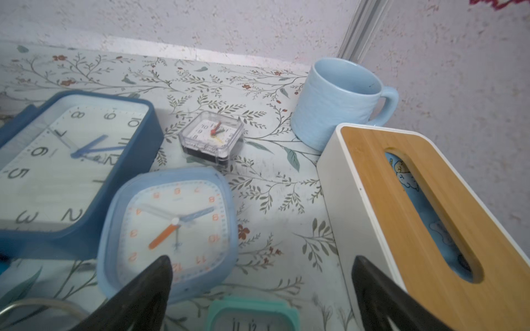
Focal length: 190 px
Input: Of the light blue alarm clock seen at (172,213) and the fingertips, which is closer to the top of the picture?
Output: the light blue alarm clock seen at (172,213)
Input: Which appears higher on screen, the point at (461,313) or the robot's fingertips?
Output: the robot's fingertips
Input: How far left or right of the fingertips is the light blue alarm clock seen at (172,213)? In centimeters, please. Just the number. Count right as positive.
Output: -7.5
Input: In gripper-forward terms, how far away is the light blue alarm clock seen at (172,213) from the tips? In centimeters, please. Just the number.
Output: 5.5
